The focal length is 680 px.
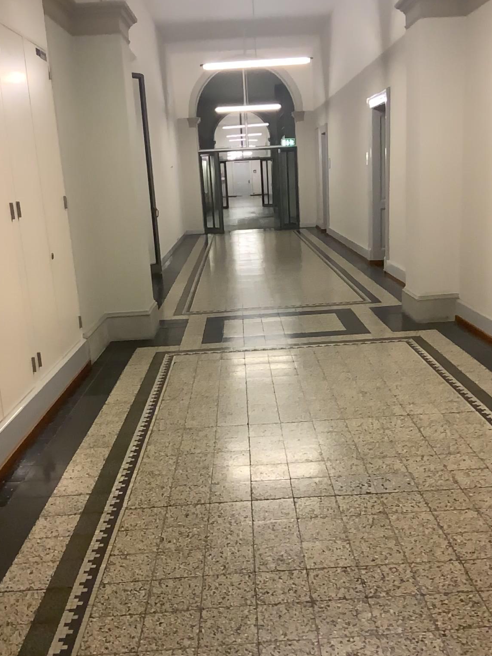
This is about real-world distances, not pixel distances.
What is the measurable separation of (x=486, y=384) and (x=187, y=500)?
2372 mm

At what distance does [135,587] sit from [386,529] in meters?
1.06

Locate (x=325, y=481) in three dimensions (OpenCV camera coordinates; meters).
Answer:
(0.39, 0.76, 3.37)

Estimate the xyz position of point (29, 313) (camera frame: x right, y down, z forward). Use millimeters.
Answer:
(-1397, -91, 4437)

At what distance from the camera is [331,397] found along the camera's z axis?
4.53 meters

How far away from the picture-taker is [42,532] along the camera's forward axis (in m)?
3.02

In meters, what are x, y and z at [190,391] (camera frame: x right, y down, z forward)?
(-0.39, 0.44, 4.75)

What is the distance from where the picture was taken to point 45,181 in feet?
16.3

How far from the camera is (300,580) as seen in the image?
2.56 meters

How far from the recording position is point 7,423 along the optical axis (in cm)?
374

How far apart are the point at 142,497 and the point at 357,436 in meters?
1.30

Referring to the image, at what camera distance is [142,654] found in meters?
2.22

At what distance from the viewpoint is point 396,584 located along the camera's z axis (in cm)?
250

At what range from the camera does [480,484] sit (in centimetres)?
322

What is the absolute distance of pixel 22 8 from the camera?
4685 mm
